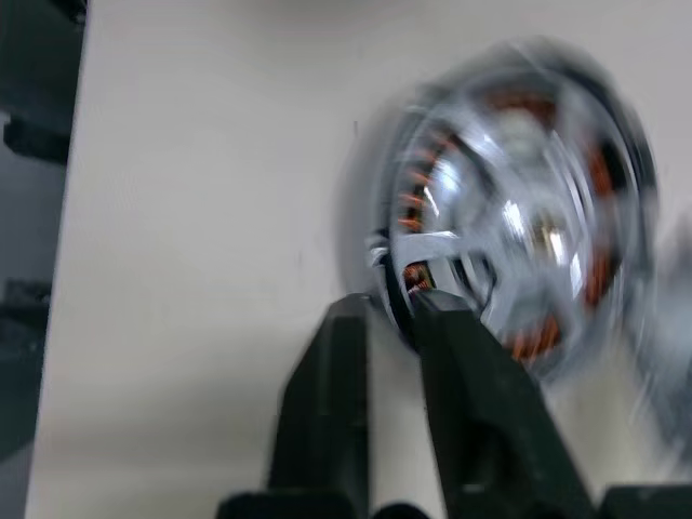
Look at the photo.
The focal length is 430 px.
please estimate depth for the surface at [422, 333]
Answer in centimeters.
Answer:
It's about 9.0 cm away.
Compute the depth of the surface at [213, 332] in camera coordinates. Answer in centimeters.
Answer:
Its depth is about 10.5 cm.
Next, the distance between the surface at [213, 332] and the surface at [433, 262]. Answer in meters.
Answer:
About 0.058 m apart.
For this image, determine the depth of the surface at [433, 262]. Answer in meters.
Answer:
Maybe 0.110 m.
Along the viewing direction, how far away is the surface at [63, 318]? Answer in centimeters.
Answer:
That's 9.5 cm.
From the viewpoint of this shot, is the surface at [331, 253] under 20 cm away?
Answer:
Yes.
